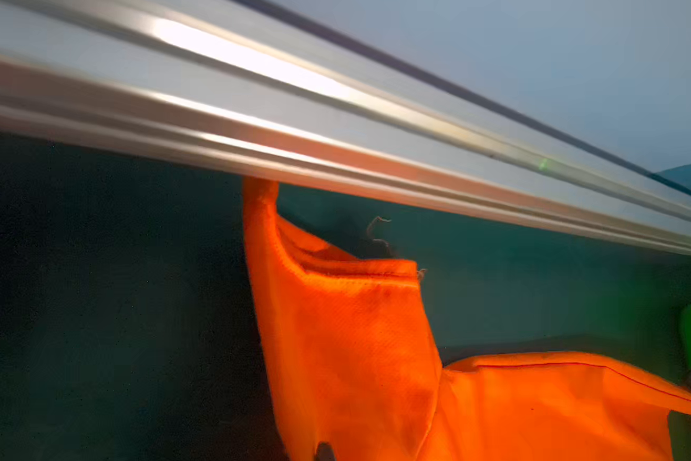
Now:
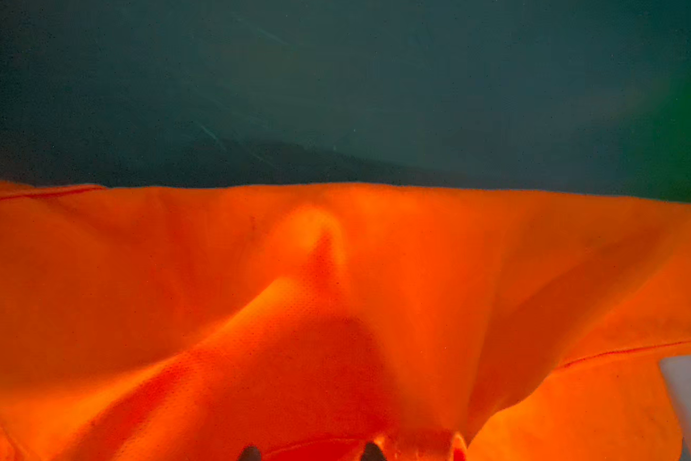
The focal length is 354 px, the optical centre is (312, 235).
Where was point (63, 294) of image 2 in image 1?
out of view
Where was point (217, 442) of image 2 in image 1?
out of view
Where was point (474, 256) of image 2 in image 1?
out of view
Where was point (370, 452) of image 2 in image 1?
on the gripper
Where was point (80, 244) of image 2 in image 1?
out of view
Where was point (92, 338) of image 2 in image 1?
out of view
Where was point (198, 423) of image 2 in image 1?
out of view
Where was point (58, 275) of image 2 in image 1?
out of view
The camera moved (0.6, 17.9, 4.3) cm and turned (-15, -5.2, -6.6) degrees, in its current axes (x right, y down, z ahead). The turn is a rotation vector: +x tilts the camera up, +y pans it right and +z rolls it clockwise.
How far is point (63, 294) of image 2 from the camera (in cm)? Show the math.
Match in image 1: out of view, so can't triangulate
Depth: about 11.9 cm
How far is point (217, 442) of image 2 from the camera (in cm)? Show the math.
Match in image 1: out of view, so can't triangulate
Depth: about 14.4 cm
